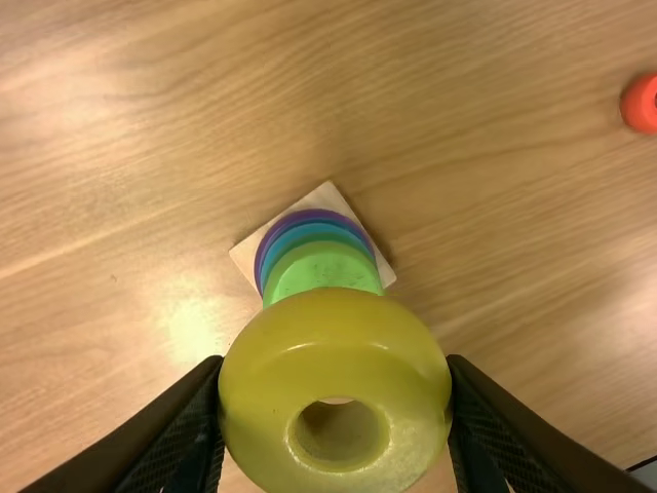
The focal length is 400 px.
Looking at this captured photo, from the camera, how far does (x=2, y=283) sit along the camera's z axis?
0.881 feet

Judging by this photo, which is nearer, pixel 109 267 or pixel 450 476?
pixel 109 267

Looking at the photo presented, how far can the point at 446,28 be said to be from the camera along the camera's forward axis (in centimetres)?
28.0

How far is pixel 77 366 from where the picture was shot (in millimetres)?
281

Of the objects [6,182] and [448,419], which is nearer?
[448,419]

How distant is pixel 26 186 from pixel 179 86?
0.395 ft

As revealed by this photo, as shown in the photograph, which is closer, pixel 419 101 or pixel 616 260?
pixel 419 101

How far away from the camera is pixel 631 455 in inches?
13.54

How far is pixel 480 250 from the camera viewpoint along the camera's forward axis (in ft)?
0.998

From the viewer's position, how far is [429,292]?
0.997 ft

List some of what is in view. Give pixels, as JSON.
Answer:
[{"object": "yellow ring", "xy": [257, 350]}]

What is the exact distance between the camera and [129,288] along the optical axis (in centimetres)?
27.9

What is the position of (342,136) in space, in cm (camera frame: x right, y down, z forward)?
(0.7, -7.6, 28.1)

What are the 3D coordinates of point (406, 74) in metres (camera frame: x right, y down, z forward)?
(0.052, -0.119, 0.281)

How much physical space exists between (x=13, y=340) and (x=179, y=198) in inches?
5.94

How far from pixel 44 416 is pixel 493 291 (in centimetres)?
34.2

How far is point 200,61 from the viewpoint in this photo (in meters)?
0.264

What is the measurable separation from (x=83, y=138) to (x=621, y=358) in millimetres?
443
